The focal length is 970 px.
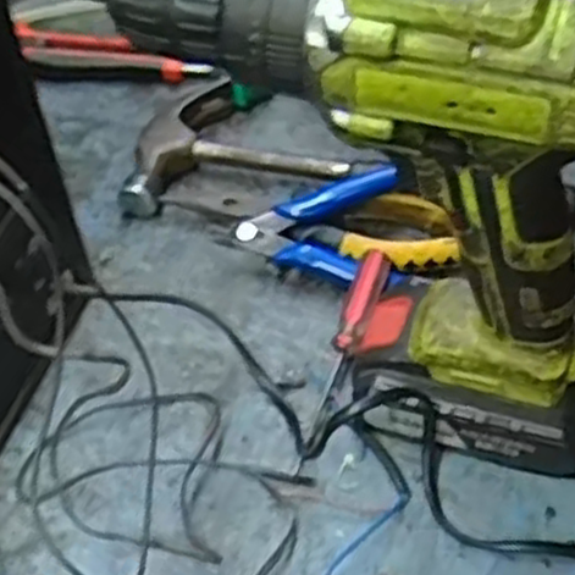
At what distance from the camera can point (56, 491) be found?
0.434 metres

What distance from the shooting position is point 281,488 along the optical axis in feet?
1.394

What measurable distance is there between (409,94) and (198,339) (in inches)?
8.53

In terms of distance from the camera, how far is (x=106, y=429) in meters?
0.452

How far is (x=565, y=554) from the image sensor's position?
0.392m

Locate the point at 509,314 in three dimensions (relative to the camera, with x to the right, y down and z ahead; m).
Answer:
(0.088, 0.011, 0.381)

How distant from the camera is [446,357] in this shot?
0.408 meters

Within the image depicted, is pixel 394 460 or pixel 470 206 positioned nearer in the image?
pixel 470 206

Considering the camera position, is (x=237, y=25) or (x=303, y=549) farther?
(x=303, y=549)

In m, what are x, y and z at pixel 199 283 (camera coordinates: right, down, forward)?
(-0.046, -0.002, 0.510)

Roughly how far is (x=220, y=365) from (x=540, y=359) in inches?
6.21

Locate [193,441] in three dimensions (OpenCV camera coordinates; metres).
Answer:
(-0.043, 0.070, 0.448)

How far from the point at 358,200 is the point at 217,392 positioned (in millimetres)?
128

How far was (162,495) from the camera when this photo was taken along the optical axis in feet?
1.415

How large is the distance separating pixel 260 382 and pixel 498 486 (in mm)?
120

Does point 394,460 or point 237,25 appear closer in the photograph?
point 237,25

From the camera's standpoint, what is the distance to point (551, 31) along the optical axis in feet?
0.933

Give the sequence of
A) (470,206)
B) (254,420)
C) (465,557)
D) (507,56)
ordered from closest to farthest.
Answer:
(507,56)
(470,206)
(465,557)
(254,420)

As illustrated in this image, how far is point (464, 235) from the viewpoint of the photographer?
14.20 inches

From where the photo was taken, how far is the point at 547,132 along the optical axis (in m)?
0.295

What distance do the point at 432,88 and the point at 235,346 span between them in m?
0.207

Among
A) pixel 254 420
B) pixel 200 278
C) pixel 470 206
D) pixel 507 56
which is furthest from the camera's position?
pixel 200 278
